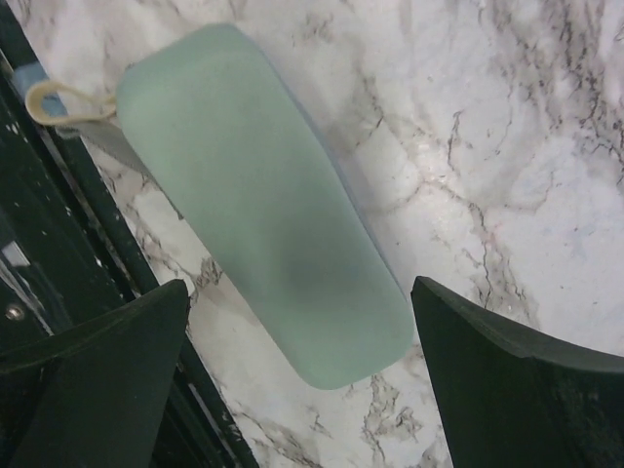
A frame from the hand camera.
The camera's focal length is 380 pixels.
Distance of pixel x=38, y=93 from the lens?
A) 17.5 in
B) 1.8 in
C) 3.8 in
D) 8.1 in
D
Which has more distance from the camera: pixel x=115, y=294 or pixel x=136, y=101?
A) pixel x=115, y=294
B) pixel x=136, y=101
A
How far back from the lens is pixel x=214, y=300?
A) 5.0 in
B) 2.6 in
C) 9.7 in
C
How far is pixel x=136, y=101 from pixel x=6, y=314?
A) 8.1 in
B) 18.3 in
C) 12.2 in
D) 27.5 in
A
Can you tell me which is farther away, pixel x=6, y=314 or pixel x=125, y=433?
A) pixel x=125, y=433
B) pixel x=6, y=314
B
Looking at this photo, what's the depth of pixel x=371, y=435?
A) 11.1 in
B) 24.0 in
A
